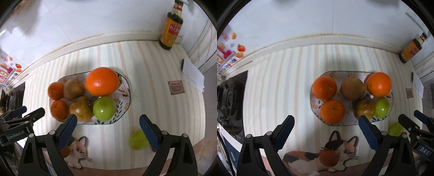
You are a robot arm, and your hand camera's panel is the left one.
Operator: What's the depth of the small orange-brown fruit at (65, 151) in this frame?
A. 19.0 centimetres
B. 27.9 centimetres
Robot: A
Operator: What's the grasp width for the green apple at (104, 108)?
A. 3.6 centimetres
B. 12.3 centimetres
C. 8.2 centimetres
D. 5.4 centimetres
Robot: D
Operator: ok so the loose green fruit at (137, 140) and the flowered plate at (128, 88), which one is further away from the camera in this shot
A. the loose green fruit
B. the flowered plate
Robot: B
